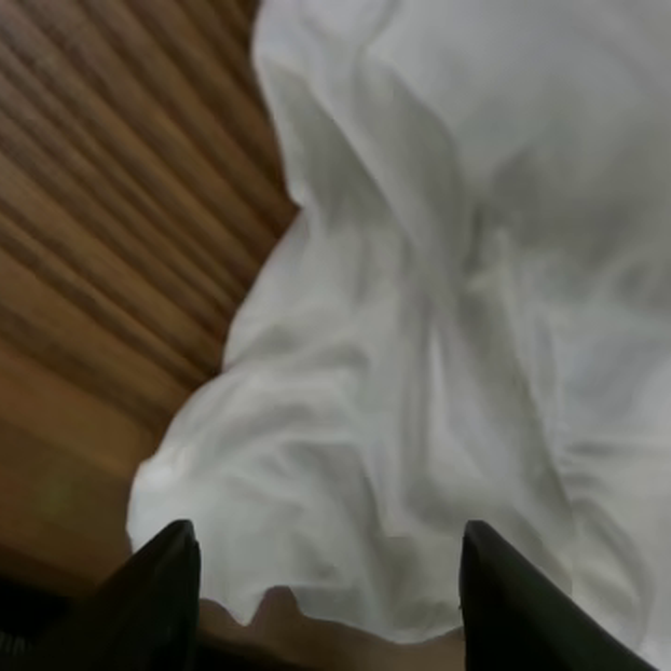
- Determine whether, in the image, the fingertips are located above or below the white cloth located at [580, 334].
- Below.
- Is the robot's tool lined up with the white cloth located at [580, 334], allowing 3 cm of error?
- Nope.
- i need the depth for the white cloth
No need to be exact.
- 16 cm.
